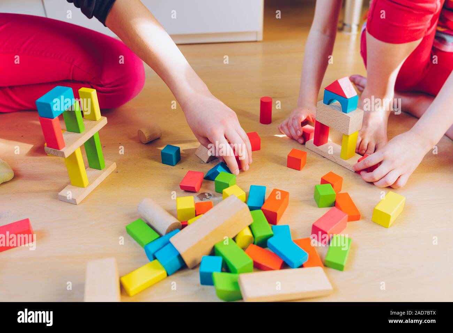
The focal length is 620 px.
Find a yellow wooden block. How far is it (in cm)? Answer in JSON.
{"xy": [143, 277], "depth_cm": 74.0}
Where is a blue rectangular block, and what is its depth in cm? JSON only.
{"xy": [288, 251], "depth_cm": 75.7}
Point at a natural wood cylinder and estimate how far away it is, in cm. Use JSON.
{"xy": [157, 216], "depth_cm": 80.9}
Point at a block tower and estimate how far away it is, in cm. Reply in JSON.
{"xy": [75, 139], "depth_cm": 84.4}
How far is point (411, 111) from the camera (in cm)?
107.8
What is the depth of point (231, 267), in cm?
74.8
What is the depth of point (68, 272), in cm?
76.7
